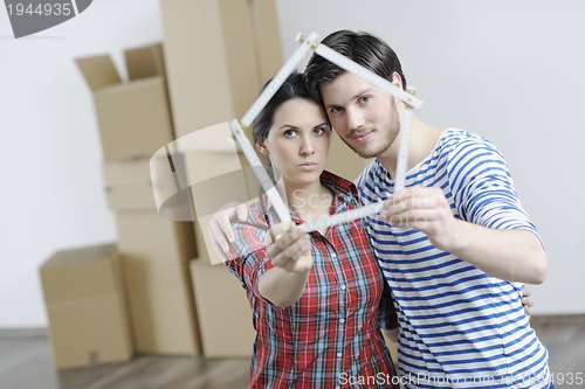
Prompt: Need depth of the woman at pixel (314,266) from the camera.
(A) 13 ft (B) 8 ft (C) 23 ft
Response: B

